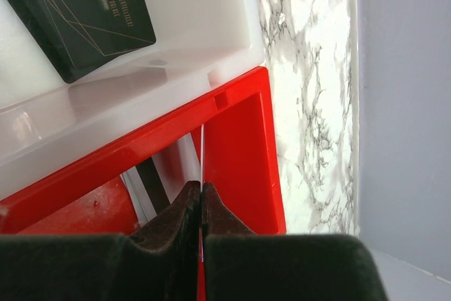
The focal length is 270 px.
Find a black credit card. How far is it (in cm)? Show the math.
Location: (85, 31)
Edge pixels: (37, 41), (155, 41)
Apparent size = 155 − 37 = 118 px
True size ≈ 6.5 cm
Distance = focal length × true size ÷ apparent size = 270 × 6.5 ÷ 118 = 14.9 cm
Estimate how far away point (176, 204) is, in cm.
10.6
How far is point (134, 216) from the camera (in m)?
0.191
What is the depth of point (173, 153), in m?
0.196
